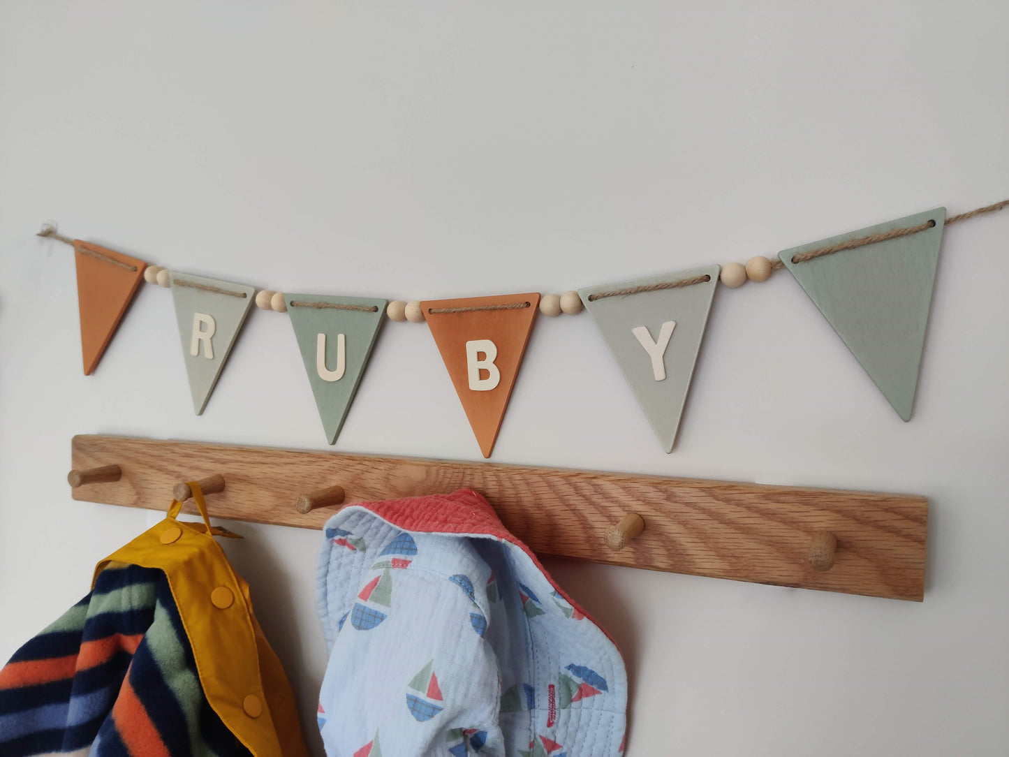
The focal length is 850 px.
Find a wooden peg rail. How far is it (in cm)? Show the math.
Position in the image: (556, 509)
Endpoints: (77, 460), (919, 551)
Apparent size = sqrt((919 - 77)^2 + (551 - 460)^2) = 847 px
Real size ≈ 66.6 cm
Depth = focal length * real size / apparent size = 850 * 66.6 / 847 = 66.8 cm
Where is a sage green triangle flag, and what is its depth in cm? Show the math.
Position in the image: (879, 299)
Endpoints: (866, 228), (905, 420)
Apparent size = sqrt((905 - 866)^2 + (420 - 228)^2) = 196 px
Real size ≈ 13.7 cm
Depth = focal length * real size / apparent size = 850 * 13.7 / 196 = 59.4 cm
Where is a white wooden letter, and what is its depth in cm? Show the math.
Position in the image: (656, 346)
Endpoints: (646, 326), (660, 380)
Apparent size = sqrt((660 - 646)^2 + (380 - 326)^2) = 56 px
Real size ≈ 4.3 cm
Depth = focal length * real size / apparent size = 850 * 4.3 / 56 = 65.3 cm
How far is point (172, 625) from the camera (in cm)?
74.8
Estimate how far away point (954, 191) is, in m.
0.585
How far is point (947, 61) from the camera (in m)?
0.584
